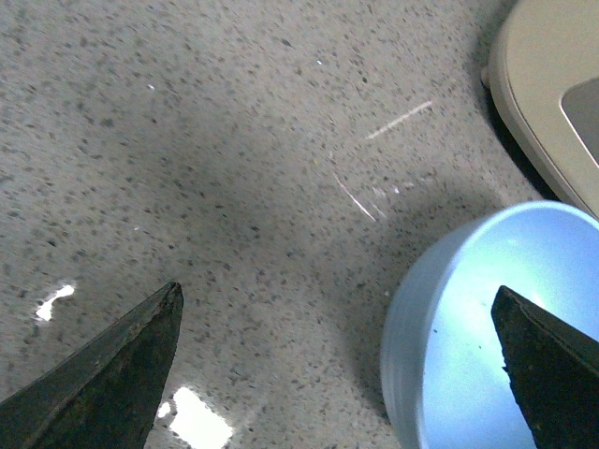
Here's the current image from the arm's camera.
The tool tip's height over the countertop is 5.9 cm.
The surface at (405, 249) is 0.0 cm above the countertop.
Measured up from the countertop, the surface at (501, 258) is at 1.7 cm.
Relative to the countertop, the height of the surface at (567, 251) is 4.2 cm.
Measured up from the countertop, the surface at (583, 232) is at 5.4 cm.
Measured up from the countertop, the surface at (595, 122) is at 5.2 cm.
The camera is 15.0 cm above the countertop.
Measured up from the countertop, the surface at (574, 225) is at 5.4 cm.
